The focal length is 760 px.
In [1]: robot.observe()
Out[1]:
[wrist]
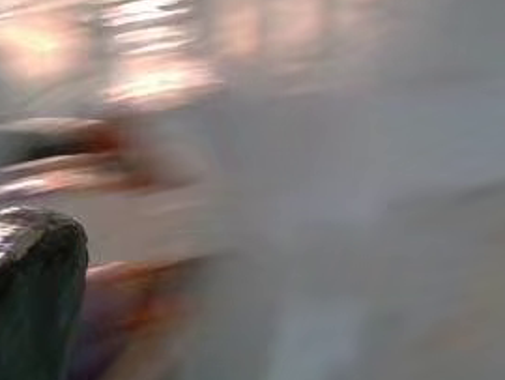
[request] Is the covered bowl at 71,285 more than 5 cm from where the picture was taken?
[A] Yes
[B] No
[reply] A
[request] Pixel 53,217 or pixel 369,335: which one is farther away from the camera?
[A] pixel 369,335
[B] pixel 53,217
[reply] A
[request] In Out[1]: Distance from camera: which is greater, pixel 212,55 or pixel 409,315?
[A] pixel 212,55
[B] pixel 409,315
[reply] A
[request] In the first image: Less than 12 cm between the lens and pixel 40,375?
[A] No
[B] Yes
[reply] B
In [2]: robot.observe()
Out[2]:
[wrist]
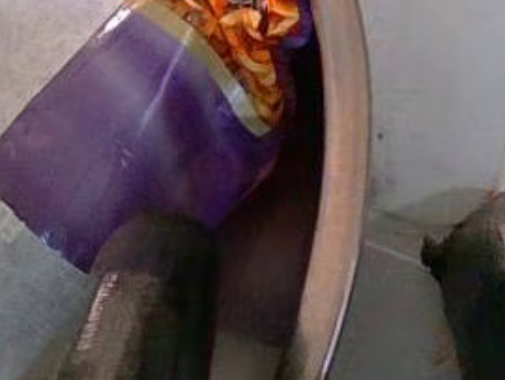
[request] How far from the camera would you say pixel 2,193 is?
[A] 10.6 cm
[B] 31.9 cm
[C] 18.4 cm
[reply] A
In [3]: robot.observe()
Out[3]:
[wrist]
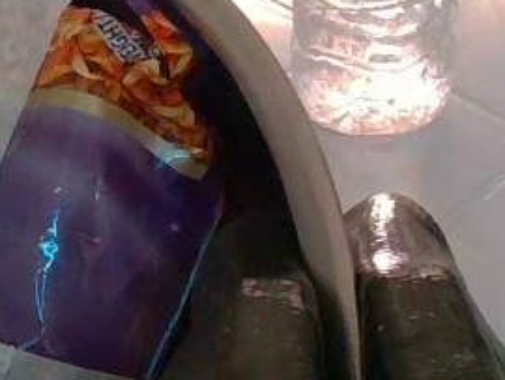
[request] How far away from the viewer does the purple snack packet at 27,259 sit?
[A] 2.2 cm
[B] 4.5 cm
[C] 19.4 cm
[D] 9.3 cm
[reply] D
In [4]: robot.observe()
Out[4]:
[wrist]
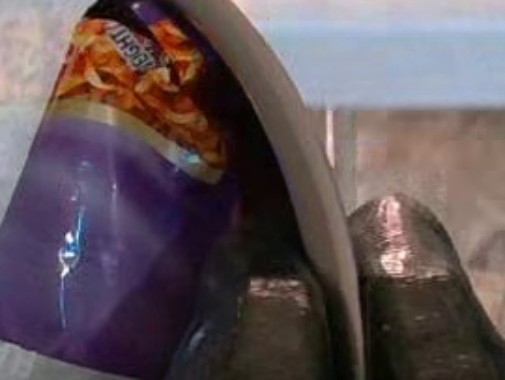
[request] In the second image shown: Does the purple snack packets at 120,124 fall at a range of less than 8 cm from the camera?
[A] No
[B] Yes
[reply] A
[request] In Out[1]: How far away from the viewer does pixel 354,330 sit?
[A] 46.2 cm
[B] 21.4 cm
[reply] B
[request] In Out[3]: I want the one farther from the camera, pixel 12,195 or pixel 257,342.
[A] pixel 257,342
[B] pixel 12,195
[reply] B
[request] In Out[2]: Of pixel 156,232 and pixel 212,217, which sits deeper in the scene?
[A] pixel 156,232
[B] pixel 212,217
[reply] B
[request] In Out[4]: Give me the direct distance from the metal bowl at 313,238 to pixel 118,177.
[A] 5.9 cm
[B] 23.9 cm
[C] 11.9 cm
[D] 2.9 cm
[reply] D
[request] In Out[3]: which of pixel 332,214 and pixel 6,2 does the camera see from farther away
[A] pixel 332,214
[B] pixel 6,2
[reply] B
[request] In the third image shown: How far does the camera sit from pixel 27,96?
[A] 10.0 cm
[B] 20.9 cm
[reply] A
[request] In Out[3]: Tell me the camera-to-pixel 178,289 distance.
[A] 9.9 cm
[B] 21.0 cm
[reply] A
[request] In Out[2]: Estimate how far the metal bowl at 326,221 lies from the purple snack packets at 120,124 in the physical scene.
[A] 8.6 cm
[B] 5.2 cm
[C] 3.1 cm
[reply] C
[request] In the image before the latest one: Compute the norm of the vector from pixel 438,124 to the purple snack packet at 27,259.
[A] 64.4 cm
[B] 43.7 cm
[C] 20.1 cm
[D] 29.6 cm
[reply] C
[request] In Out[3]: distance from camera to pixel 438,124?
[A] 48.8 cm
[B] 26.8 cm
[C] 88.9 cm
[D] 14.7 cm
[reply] B
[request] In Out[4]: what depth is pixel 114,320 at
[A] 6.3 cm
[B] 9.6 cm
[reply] B
